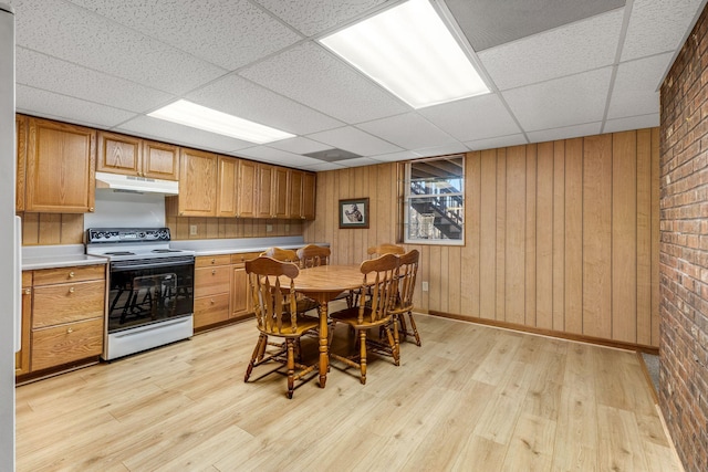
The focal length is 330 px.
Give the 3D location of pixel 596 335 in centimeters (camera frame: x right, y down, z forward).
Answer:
(249, 102, 340)

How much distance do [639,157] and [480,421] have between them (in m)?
2.96

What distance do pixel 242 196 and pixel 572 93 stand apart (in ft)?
12.2

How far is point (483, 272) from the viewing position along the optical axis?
4.07 metres

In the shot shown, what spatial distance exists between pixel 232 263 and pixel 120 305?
4.04 ft

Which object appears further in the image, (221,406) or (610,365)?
(610,365)

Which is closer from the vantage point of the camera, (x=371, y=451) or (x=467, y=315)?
(x=371, y=451)

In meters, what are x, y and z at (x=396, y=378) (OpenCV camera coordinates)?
(0.34, 1.14, 2.65)

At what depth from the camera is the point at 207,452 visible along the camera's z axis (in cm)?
179

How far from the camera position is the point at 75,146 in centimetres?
303

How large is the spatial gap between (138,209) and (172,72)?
2269 millimetres

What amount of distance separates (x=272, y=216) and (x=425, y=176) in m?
2.27

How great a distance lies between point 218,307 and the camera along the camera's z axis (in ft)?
12.6

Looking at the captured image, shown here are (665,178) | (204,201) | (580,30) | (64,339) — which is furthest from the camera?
(204,201)

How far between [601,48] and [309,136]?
8.06 ft

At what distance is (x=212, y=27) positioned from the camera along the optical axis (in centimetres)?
159

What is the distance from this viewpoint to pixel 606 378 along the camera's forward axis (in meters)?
2.65

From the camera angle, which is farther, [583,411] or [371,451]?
[583,411]

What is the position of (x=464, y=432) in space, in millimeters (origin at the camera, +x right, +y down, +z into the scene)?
(655, 1171, 1974)

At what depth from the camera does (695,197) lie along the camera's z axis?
158 cm

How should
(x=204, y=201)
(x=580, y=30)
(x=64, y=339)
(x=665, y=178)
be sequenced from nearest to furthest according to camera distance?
(x=580, y=30) → (x=665, y=178) → (x=64, y=339) → (x=204, y=201)

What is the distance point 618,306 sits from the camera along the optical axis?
10.8 feet

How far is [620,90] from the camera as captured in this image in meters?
2.28
